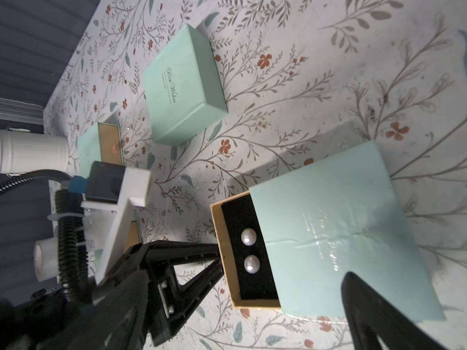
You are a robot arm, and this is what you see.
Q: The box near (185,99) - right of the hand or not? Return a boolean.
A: False
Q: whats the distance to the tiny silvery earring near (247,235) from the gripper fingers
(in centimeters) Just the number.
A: 7.8
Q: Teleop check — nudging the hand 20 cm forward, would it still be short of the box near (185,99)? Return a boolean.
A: False
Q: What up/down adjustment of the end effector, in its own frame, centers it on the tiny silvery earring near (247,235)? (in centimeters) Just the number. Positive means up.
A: -3.6
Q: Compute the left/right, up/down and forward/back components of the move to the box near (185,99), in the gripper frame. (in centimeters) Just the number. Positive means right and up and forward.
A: (-6.5, 5.9, 15.2)
